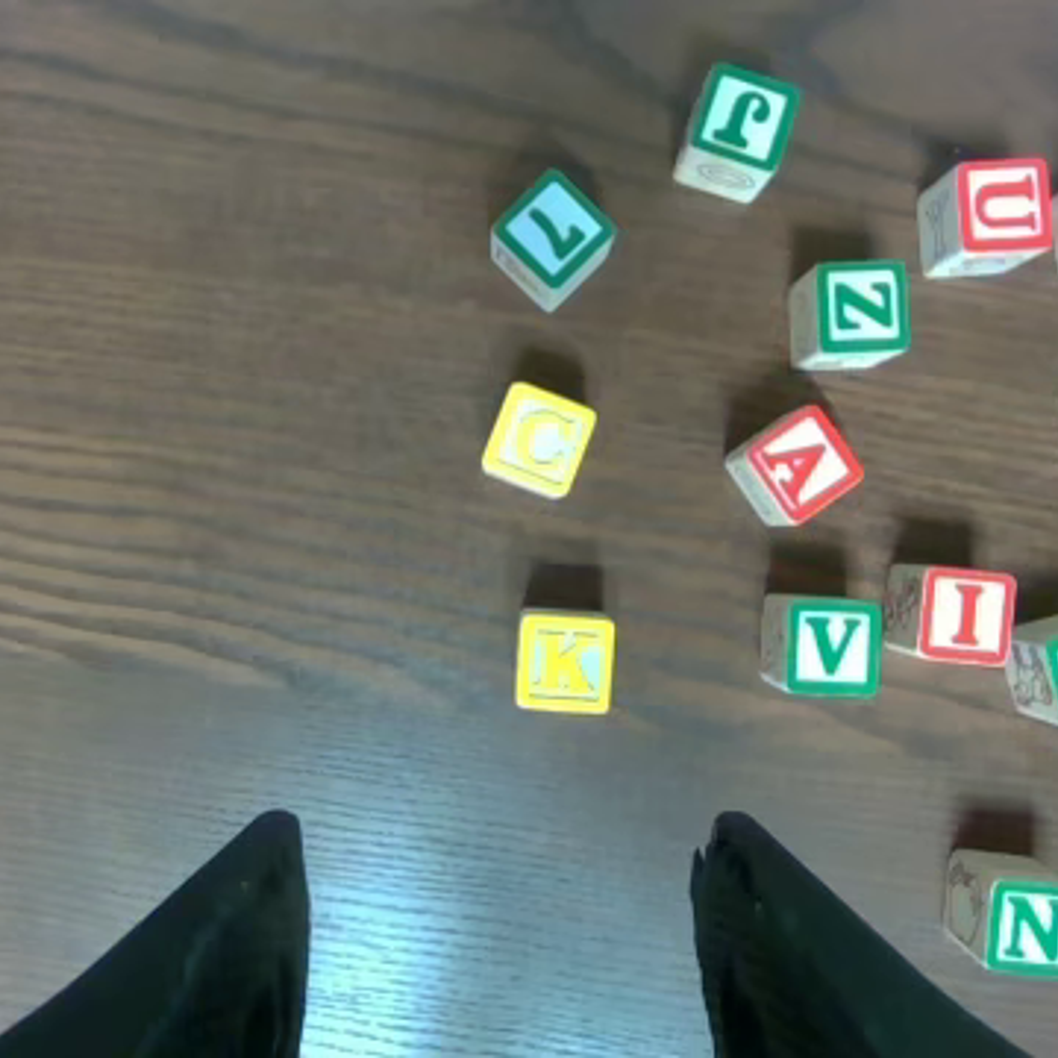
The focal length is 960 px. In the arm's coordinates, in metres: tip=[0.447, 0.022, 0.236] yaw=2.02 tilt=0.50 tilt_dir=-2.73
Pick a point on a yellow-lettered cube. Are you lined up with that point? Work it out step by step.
Yellow-lettered cube: at (542, 427)
Going straight down, the gripper lands at: (479, 657)
Gap right in the picture ≈ 0.019 m
Gap up in the picture ≈ 0.077 m
Picture right, in the arm's axes = (cos(yaw), sin(yaw)) = (cos(2.02), sin(2.02)) = (-0.434, 0.901)
Picture up, in the arm's axes = (-sin(yaw), cos(yaw)) = (-0.901, -0.434)
Move = gap right × picture right + gap up × picture up = 0.019 × (-0.434, 0.901) + 0.077 × (-0.901, -0.434) = (-0.078, -0.016) m
Goal = tip + move = (0.447, 0.022) + (-0.078, -0.016) = (0.369, 0.006) m
Length of the move = √((-0.078)² + (-0.016)²) = 0.080 m
Lined up (within 0.02 m)? 0.080 ≥ 0.02, so no
